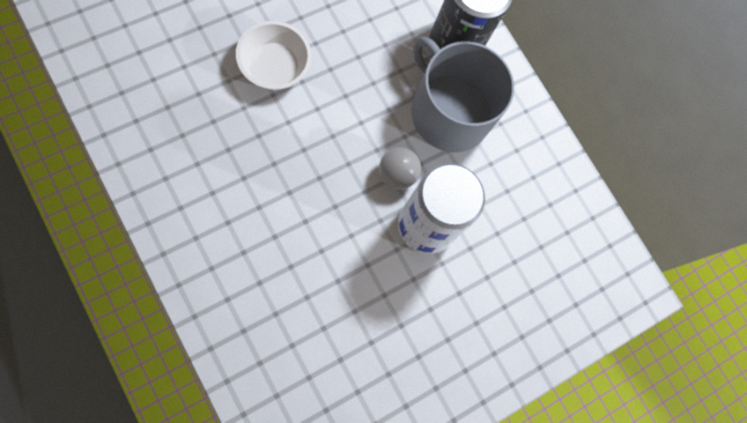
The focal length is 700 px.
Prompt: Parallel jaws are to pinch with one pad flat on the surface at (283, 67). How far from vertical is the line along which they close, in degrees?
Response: about 0 deg

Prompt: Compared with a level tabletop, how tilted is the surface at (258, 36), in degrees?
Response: about 66 deg

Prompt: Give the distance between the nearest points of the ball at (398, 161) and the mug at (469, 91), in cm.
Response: about 3.2cm

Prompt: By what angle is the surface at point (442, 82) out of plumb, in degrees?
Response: about 89 deg

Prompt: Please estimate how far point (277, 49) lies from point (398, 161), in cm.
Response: about 20.1cm

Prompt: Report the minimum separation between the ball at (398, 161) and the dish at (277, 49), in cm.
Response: about 12.5cm

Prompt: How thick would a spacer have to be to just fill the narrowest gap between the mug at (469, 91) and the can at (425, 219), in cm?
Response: about 5.9cm

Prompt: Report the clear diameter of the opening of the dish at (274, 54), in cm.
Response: about 7.5cm

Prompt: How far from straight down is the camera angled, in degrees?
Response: about 17 deg

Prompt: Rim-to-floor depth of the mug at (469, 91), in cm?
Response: about 7.7cm

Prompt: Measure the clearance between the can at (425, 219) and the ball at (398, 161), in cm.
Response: about 1.1cm

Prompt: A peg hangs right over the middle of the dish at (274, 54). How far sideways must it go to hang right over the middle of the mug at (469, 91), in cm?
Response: about 21.4cm

